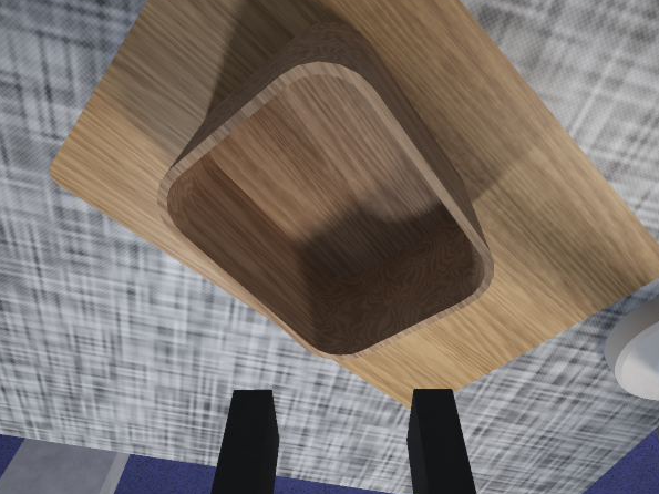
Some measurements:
Q1. Give me the depth of the bin at pixel (328, 201). Report lengths in mm. A rough figure will do. Number only.
A1. 262

Q2. what's the real distance the spot at (107, 177) to the bin at pixel (328, 201)
Report lengths in mm. A rough figure will do. Number only.
A2. 123

Q3. Depth estimate for the spot at (567, 155), please. Report lengths in mm. A rough figure will do. Number only.
A3. 243

Q4. What's the camera depth reading for the spot at (488, 484)? Report lengths in mm. A rough figure will do. Number only.
A4. 435

